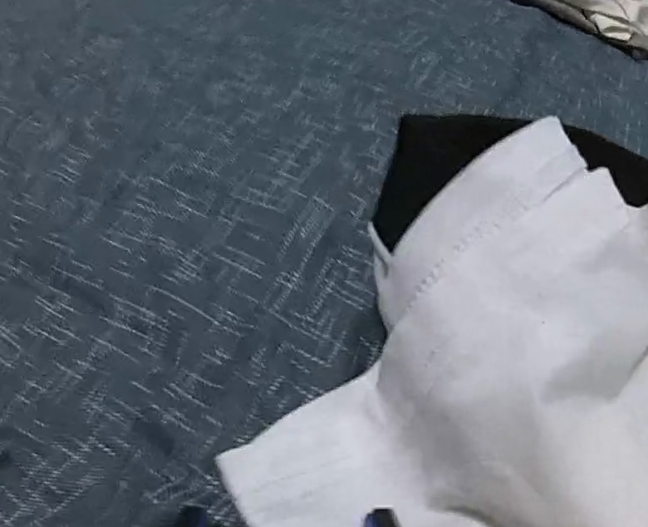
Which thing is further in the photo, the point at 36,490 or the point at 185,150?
the point at 185,150

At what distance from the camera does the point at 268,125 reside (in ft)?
0.723

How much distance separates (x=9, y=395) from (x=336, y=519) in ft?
0.378

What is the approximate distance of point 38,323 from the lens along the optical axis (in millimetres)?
162

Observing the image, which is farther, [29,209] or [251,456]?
[29,209]

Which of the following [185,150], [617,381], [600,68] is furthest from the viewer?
[600,68]

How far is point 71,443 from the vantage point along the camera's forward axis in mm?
137

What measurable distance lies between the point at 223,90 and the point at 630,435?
21.9cm

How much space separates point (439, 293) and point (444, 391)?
2.3 centimetres

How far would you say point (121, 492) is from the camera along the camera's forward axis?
12.8 cm

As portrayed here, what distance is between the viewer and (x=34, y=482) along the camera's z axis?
12.7cm

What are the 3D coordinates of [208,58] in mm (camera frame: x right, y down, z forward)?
(-58, -114, 259)

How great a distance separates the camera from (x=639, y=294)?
113 millimetres

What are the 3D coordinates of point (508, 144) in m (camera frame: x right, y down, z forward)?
(0.048, -0.034, 0.129)

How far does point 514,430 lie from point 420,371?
26mm

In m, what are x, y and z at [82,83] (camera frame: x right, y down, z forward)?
(-0.125, -0.105, 0.247)

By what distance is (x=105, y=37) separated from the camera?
28.3 cm

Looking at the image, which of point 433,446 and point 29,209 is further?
point 29,209

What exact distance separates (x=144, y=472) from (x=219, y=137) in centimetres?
14.1

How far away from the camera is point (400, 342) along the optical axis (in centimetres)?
12.1

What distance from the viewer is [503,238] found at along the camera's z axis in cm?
12.0

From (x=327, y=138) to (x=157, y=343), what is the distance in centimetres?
11.2

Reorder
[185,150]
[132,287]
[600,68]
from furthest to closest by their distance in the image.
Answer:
[600,68] → [185,150] → [132,287]
